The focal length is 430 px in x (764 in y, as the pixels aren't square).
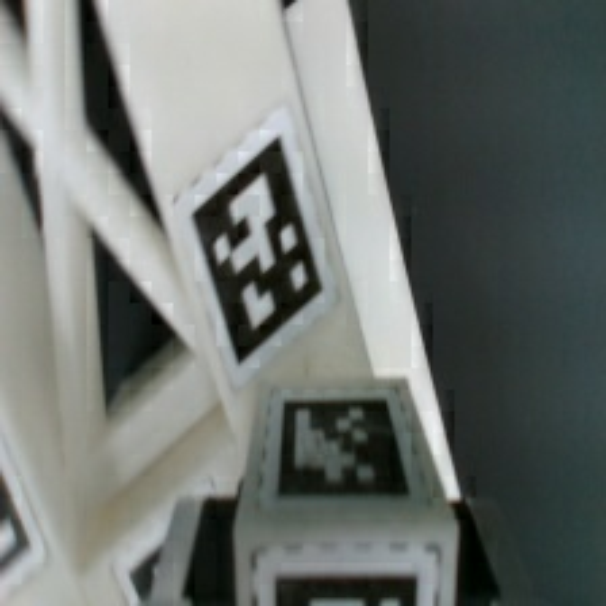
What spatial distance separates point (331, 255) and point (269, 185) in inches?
0.65

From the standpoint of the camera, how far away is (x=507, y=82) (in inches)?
7.03

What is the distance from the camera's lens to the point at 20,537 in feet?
0.323

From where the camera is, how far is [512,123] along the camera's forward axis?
181 mm

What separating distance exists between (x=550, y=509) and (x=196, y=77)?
206 mm

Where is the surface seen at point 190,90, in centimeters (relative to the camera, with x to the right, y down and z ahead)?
(-2.4, -2.4, 9.0)

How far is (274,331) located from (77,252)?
5.1cm

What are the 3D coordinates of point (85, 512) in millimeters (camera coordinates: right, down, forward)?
(-56, 30, 108)

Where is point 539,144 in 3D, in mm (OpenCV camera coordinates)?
(99, -37, 183)

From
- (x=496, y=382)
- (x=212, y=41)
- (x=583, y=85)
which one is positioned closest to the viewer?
(x=212, y=41)

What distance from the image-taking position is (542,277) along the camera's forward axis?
19.3 cm

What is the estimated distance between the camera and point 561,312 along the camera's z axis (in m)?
0.196

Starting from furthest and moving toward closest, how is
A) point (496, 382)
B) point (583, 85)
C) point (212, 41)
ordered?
point (496, 382) > point (583, 85) > point (212, 41)

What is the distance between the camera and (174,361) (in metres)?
0.111

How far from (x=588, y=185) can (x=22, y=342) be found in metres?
0.210

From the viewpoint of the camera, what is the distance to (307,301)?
0.097 metres

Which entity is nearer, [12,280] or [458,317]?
[12,280]

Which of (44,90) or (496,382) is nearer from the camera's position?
(44,90)

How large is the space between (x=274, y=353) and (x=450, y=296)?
0.119 meters

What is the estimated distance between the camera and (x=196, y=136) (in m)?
0.091

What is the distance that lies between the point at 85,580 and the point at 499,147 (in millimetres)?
173

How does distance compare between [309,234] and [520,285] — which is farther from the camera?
[520,285]

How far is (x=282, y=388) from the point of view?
9.2 centimetres
